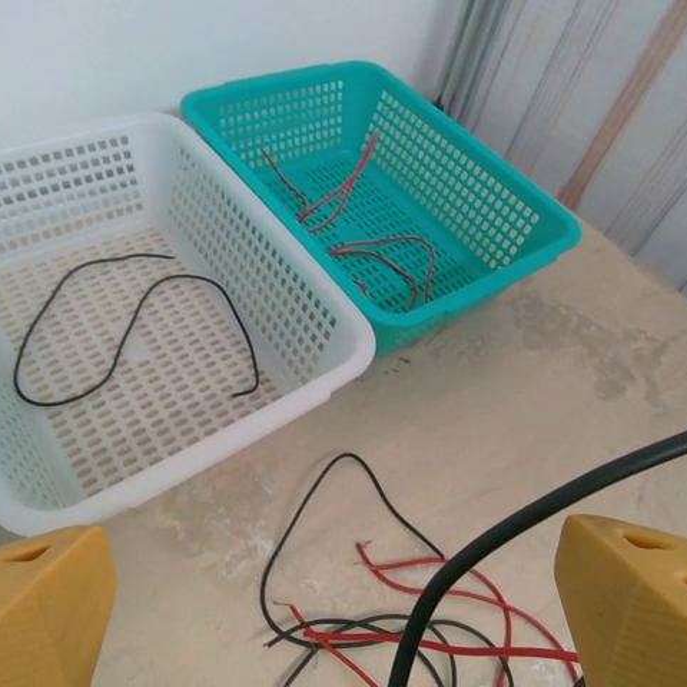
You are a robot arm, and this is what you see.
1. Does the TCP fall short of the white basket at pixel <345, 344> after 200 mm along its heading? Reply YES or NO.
YES
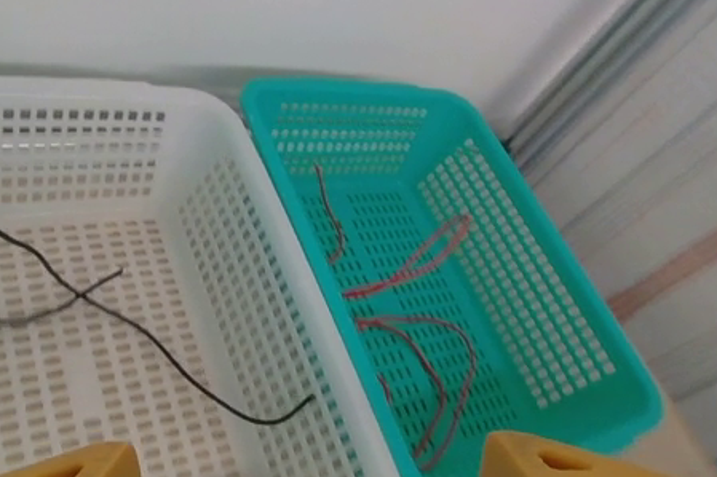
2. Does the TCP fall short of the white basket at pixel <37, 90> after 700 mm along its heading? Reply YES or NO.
NO
